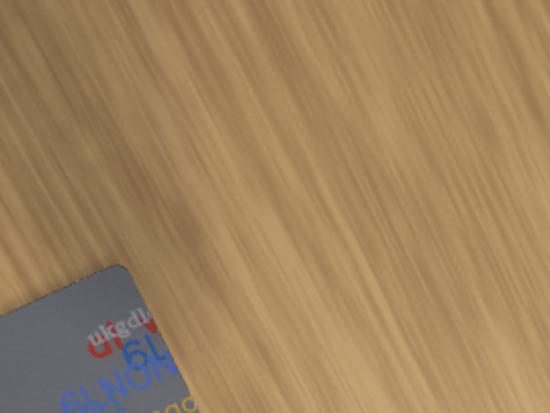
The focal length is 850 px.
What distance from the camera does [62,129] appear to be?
177mm

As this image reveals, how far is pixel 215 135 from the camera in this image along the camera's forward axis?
7.19 inches

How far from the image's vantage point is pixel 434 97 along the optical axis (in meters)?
0.187

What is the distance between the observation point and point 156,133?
18.1cm
